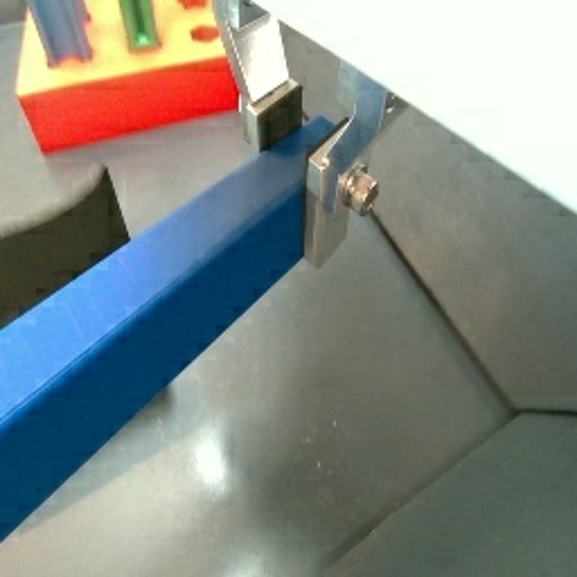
nearer the camera, the spot at pixel (300, 364) or the spot at pixel (418, 134): spot at pixel (300, 364)
range to the spot at pixel (188, 501) (cm): 21.2
the spot at pixel (420, 120) camera distance (cm): 30.2
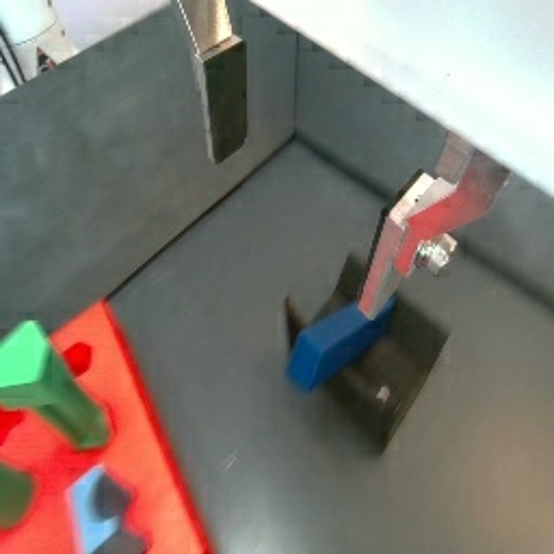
nearer the camera, the spot at pixel (150, 187) or the spot at pixel (347, 386): spot at pixel (347, 386)
range to the spot at pixel (113, 223) (cm): 43.5
the spot at pixel (457, 384) camera distance (cm): 33.7
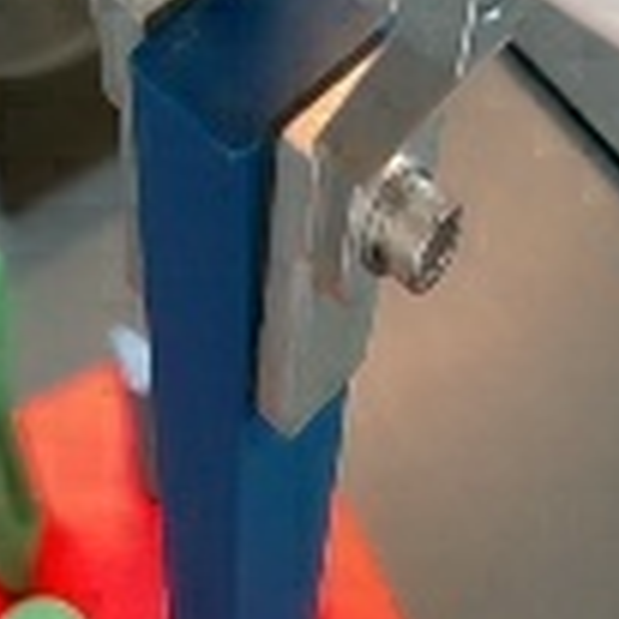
nearer the camera, the spot at pixel (255, 387) or the spot at pixel (57, 345): spot at pixel (255, 387)
range to the spot at pixel (477, 93) (cm): 55.8
the spot at pixel (135, 573) camera distance (cm): 34.0
